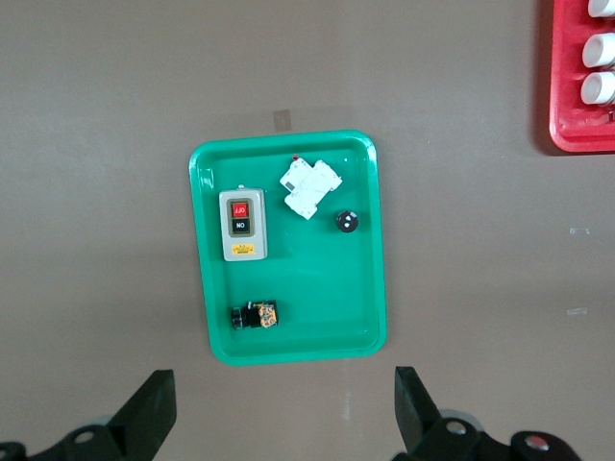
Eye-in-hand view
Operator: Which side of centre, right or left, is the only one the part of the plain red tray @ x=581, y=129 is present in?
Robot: right
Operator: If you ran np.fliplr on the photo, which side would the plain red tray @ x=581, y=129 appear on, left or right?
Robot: left
